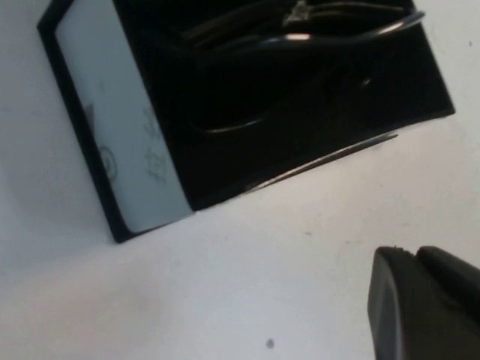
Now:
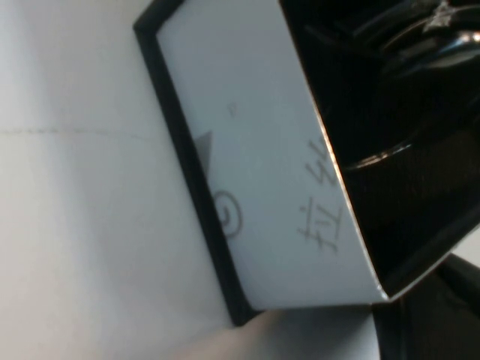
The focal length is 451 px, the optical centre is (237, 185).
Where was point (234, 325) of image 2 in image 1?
[115, 243]
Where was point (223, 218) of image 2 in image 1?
[106, 166]
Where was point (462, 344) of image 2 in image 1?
on the gripper
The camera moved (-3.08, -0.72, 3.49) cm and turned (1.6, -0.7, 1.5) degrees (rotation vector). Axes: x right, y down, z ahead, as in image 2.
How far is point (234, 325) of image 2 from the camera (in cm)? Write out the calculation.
Same point in image 1: (115, 243)
Lens distortion: small
With the camera's turn undone = (115, 243) rotated by (-1.6, 0.7, -1.5) degrees = (122, 259)
Disparity in x = 122 - 234 = -112 px
Pixels from centre = 122 - 237 = -115 px
Depth = (focal length * move right - pixels from centre * move ahead) / disparity = (451 * (-3.08) - (-115) * 3.49) / (-112) = (-1389.08 - (-401.35)) / (-112) = -987.73 / (-112) = 8.8 cm
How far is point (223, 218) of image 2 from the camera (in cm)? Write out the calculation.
Same point in image 1: (106, 166)
Lens distortion: small
With the camera's turn undone = (106, 166) rotated by (-1.6, 0.7, -1.5) degrees = (112, 182)
Disparity in x = 112 - 223 = -111 px
Pixels from centre = 112 - 237 = -125 px
Depth = (focal length * move right - pixels from centre * move ahead) / disparity = (451 * (-3.08) - (-125) * 3.49) / (-111) = (-1389.08 - (-436.25)) / (-111) = -952.83 / (-111) = 8.6 cm
